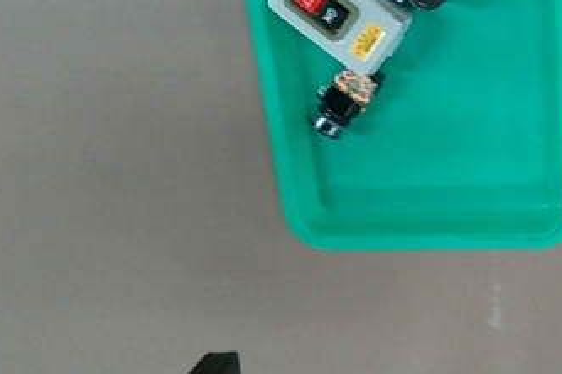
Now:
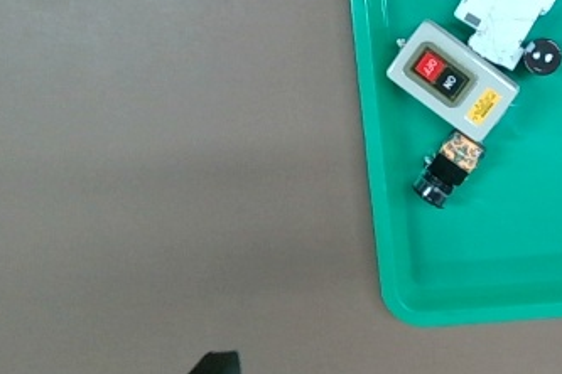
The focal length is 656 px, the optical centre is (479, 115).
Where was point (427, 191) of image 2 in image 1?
[321, 122]
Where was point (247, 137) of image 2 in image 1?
[152, 58]
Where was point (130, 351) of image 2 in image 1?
[69, 251]
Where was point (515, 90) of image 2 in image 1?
[403, 23]
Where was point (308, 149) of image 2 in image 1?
[211, 72]
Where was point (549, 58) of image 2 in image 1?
out of view
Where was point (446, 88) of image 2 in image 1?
[326, 21]
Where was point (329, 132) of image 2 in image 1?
[231, 56]
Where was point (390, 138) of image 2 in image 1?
[285, 66]
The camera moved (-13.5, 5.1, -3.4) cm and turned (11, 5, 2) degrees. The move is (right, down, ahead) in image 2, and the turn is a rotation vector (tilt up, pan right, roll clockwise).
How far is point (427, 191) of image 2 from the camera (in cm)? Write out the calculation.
Match in image 1: (321, 122)
Lens distortion: small
Corrected for the turn = (321, 122) rotated by (-11, -5, -2) degrees = (257, 259)
Parallax in x = 257 - 427 = -170 px
Pixels from centre = 257 - 479 = -222 px
Depth = (focal length * move right - pixels from centre * move ahead) / parallax = (656 * (-13.5) - (-222) * (-3.4)) / (-170) = (-8856 - 754.8) / (-170) = -9610.8 / (-170) = 56.5 cm
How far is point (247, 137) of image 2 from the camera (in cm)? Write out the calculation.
Match in image 1: (152, 58)
Lens distortion: small
Corrected for the turn = (152, 58) rotated by (-11, -5, -2) degrees = (76, 198)
Parallax in x = 76 - 247 = -171 px
Pixels from centre = 76 - 479 = -403 px
Depth = (focal length * move right - pixels from centre * move ahead) / parallax = (656 * (-13.5) - (-403) * (-3.4)) / (-171) = (-8856 - 1370.2) / (-171) = -10226.2 / (-171) = 59.8 cm
